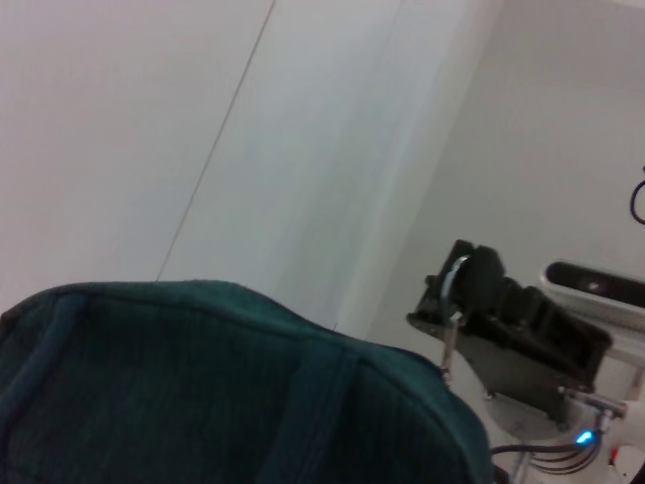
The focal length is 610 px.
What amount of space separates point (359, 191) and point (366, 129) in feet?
0.408

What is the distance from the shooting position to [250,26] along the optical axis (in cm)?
63.8

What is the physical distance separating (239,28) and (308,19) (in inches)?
5.53

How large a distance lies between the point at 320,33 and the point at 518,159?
89.4cm

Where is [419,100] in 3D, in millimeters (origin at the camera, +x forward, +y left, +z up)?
(1212, -203, 285)

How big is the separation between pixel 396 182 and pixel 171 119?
0.765 m

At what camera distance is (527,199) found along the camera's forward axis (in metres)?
1.499

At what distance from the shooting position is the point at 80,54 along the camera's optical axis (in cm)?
46.4

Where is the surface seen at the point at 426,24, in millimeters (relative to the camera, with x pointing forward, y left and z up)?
(1093, -195, 389)

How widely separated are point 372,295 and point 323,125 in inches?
26.06

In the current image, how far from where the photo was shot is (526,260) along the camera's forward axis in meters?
1.474

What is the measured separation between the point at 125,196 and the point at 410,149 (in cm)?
82.7

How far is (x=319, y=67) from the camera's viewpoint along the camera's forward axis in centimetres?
80.3

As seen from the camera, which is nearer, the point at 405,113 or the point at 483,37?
the point at 405,113

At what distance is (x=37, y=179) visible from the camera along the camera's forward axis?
47.3 cm

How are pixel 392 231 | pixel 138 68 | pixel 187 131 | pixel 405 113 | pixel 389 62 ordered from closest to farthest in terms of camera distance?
1. pixel 138 68
2. pixel 187 131
3. pixel 389 62
4. pixel 405 113
5. pixel 392 231

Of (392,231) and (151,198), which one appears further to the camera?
(392,231)

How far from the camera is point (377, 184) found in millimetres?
1178

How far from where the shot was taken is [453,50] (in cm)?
128.3

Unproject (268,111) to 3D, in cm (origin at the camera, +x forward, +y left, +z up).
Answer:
(73.0, 5.7, 15.9)

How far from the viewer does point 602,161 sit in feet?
4.865

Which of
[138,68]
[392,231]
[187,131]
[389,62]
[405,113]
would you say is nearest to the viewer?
[138,68]

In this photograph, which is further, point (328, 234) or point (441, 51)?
point (441, 51)
